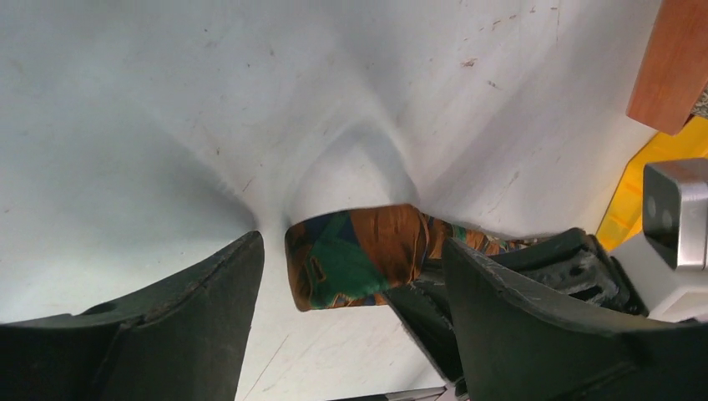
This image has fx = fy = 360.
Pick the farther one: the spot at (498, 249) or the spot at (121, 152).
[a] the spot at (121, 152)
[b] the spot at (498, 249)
b
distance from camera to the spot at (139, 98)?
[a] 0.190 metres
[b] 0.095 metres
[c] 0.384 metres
b
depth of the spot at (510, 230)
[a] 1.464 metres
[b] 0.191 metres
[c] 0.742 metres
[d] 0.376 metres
d
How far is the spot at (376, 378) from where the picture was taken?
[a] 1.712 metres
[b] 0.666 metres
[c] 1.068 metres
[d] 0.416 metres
d
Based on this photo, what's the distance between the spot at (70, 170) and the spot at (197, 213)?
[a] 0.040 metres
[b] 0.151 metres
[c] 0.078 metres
a
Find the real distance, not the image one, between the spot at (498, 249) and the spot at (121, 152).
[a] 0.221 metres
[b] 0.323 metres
b
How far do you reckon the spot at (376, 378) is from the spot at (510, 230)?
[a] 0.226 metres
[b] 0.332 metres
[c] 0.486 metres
a
